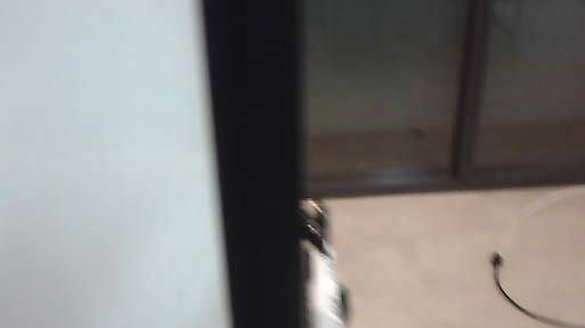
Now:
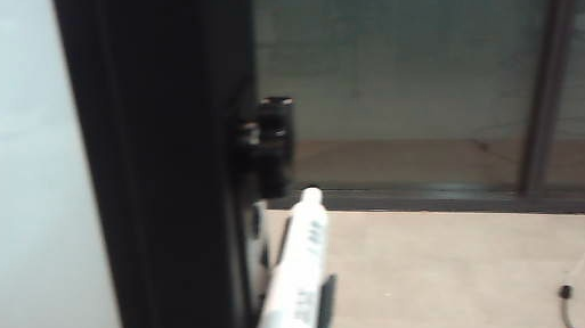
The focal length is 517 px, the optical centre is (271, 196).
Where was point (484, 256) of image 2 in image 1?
[425, 233]
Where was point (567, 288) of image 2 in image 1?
[497, 256]
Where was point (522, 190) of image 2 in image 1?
[454, 171]
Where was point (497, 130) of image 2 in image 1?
[430, 117]
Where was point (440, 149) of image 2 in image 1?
[381, 138]
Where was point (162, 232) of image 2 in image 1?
[274, 281]
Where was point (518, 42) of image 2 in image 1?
[444, 38]
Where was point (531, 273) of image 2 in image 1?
[467, 245]
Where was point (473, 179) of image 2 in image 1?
[412, 163]
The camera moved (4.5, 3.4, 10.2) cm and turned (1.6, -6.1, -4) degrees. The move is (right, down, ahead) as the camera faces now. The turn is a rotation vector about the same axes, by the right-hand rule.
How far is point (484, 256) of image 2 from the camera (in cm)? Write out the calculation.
Same point in image 1: (425, 233)
Lens distortion: small
Without the rotation = (425, 233) rotated by (-1.6, 6.1, 4) degrees = (484, 262)
Disparity in y = 262 - 256 = 6 px, too small to triangulate
Depth: about 164.6 cm
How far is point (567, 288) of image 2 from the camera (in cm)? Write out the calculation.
Same point in image 1: (497, 256)
Lens distortion: small
Without the rotation = (497, 256) rotated by (-1.6, 6.1, 4) degrees = (561, 293)
Disparity in x = 561 - 567 = -6 px, too small to triangulate
Depth: about 147.0 cm
